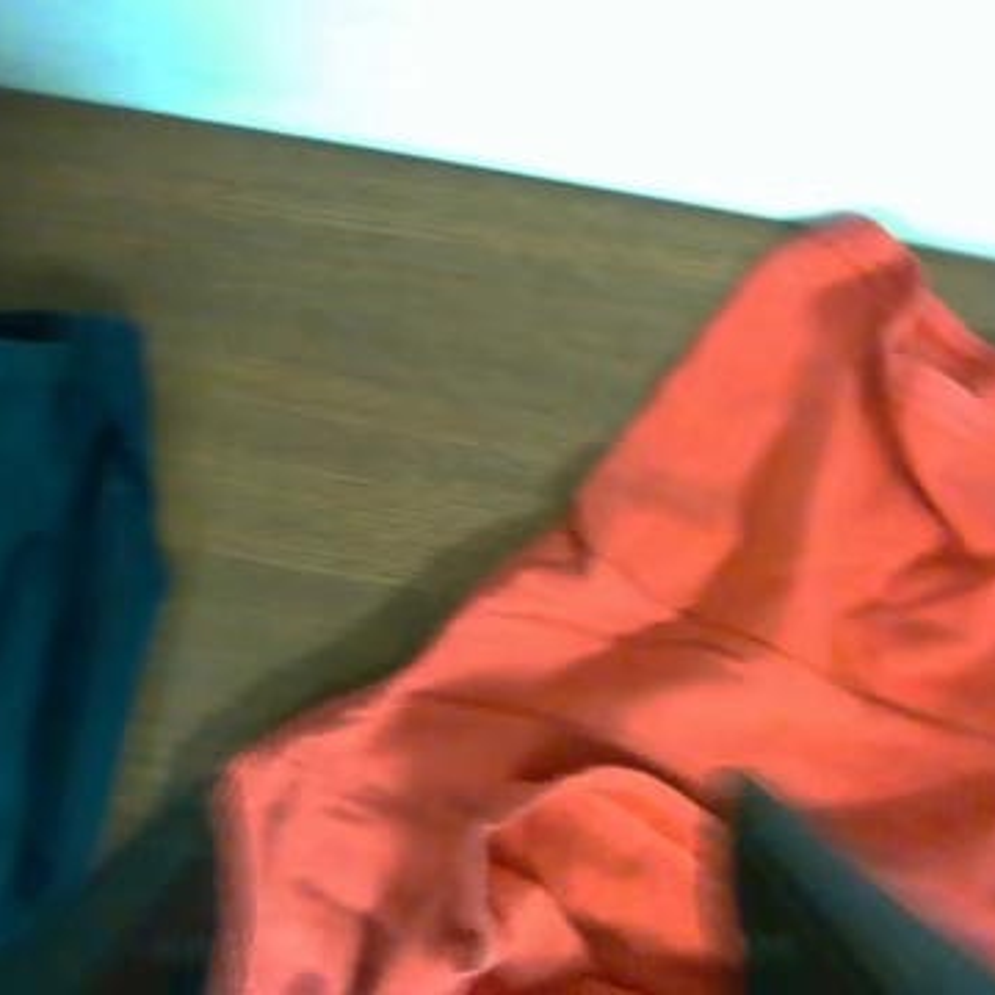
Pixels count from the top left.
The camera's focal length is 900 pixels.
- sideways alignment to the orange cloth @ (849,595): right: 12.1 cm
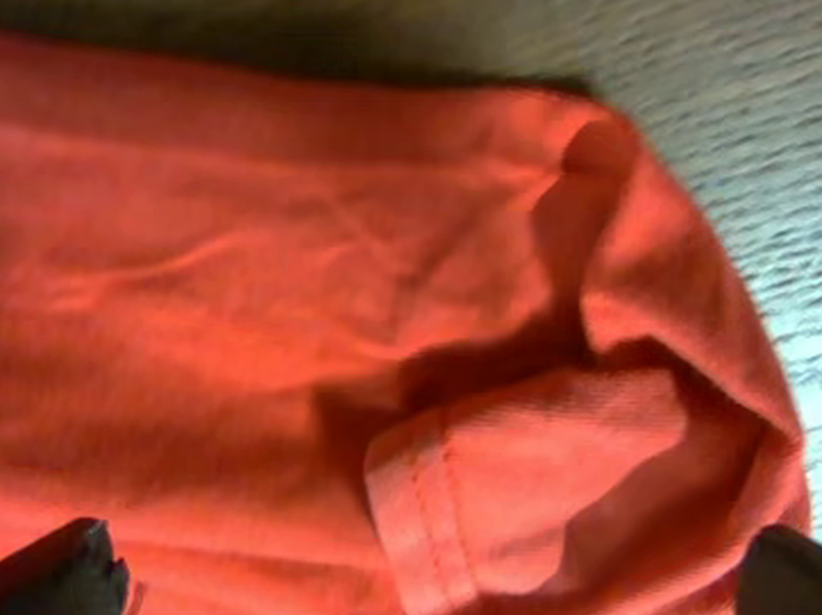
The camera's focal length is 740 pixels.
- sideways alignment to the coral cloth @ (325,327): left: 1.8 cm
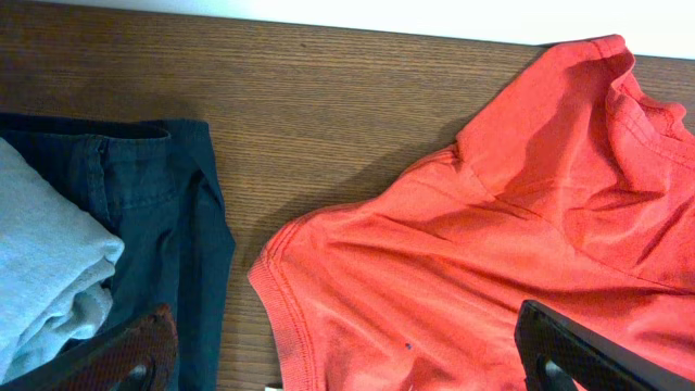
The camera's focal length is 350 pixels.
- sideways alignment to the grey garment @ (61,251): left: 12.8 cm
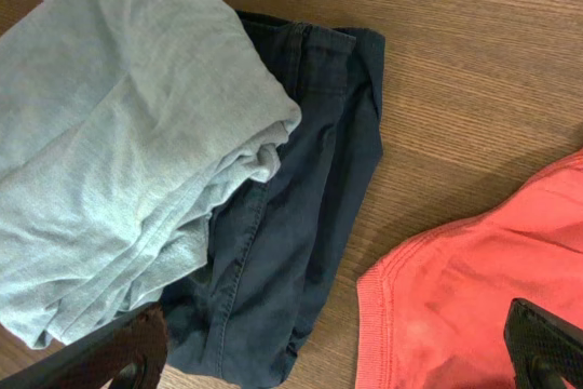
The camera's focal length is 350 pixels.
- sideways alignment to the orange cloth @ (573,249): right: 14.4 cm
